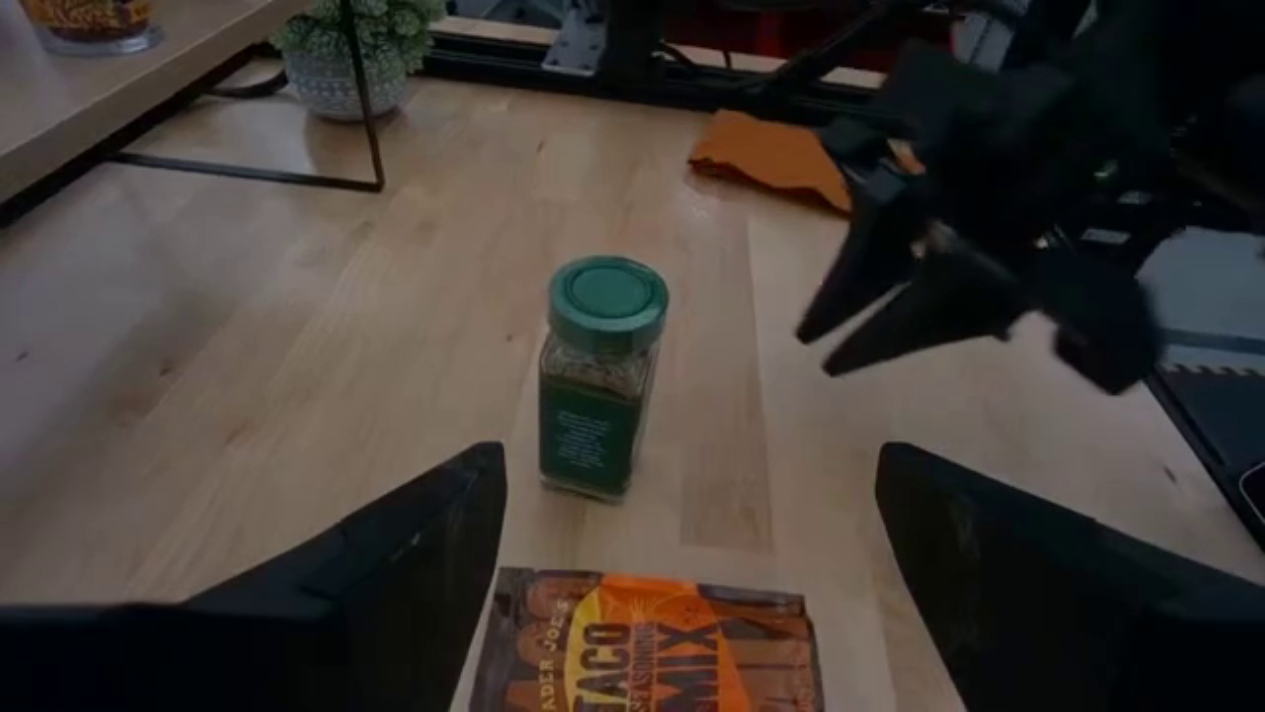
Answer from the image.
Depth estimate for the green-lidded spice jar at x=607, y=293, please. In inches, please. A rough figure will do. 9 inches.
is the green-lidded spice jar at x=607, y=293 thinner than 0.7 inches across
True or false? False.
